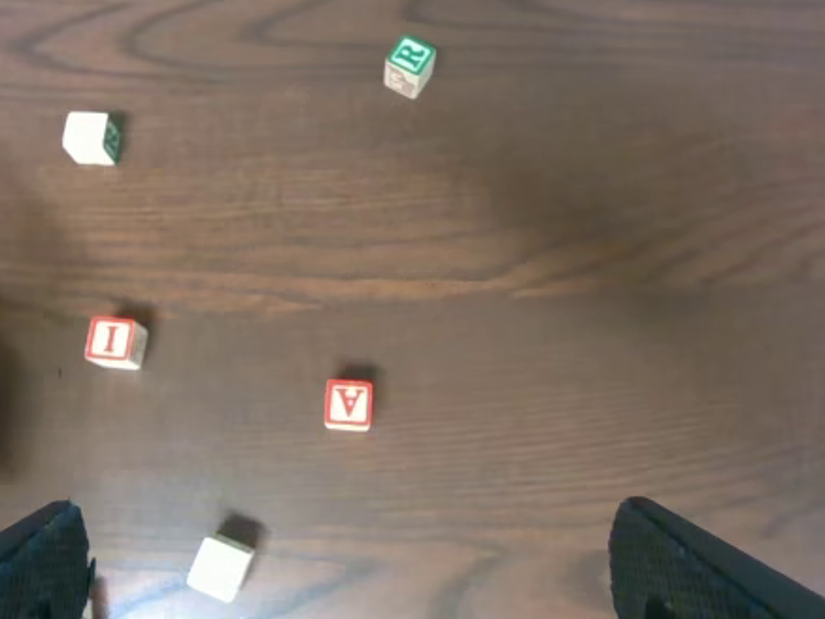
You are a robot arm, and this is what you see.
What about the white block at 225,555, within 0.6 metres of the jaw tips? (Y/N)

Y

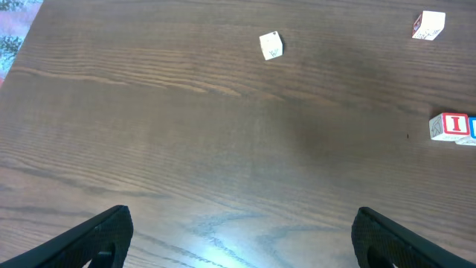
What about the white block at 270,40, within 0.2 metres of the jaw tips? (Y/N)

N

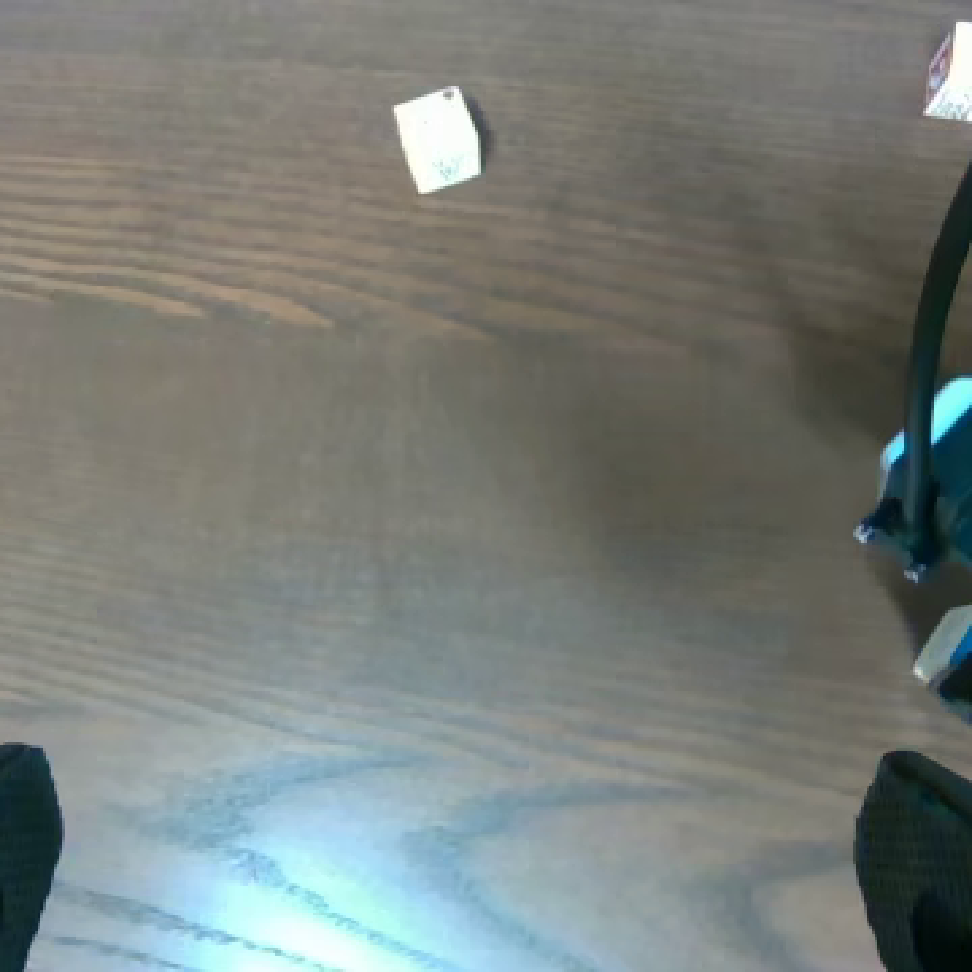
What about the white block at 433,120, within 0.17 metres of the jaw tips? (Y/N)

N

